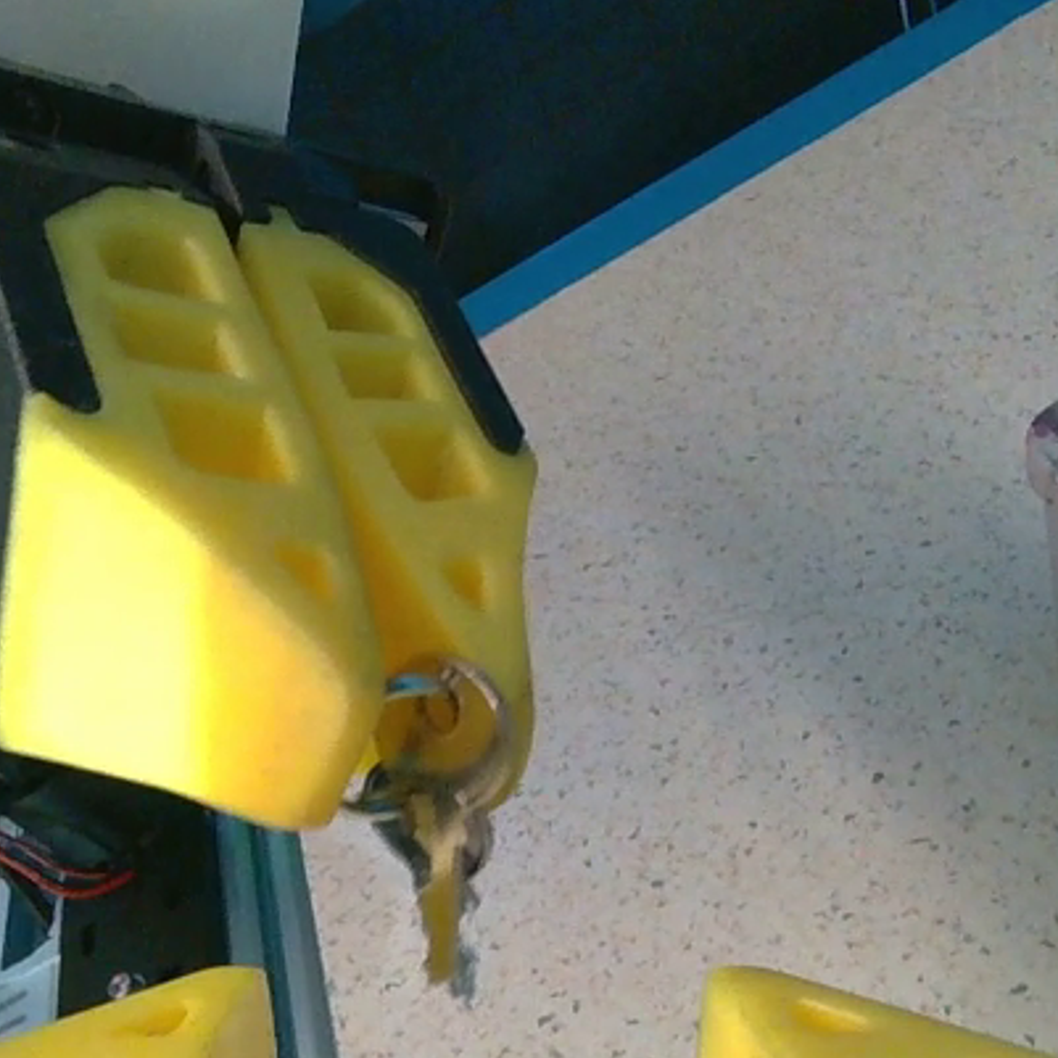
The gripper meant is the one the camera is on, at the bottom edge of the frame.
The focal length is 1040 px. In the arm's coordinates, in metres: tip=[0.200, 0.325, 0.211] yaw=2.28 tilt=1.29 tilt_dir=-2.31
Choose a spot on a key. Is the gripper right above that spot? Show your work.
Key: at (444, 890)
Spot straight below the gripper: below the image
Offset right in the image: about 0.001 m
Offset up in the image: about 0.007 m
Image right, in the arm's axes = (cos(yaw), sin(yaw)) = (cos(2.28), sin(2.28)) = (-0.651, 0.759)
Image up, in the arm's axes = (-sin(yaw), cos(yaw)) = (-0.759, -0.651)
Move = offset right * image right + offset up * image up = 0.001 * (-0.651, 0.759) + 0.007 * (-0.759, -0.651) = (-0.006, -0.004) m
Target = tip + move = (0.200, 0.325) + (-0.006, -0.004) = (0.194, 0.321) m
Length of the move = sqrt((-0.006)^2 + (-0.004)^2) = 0.007 m
Lined up (within 0.02 m)? 0.007 < 0.02, so yes
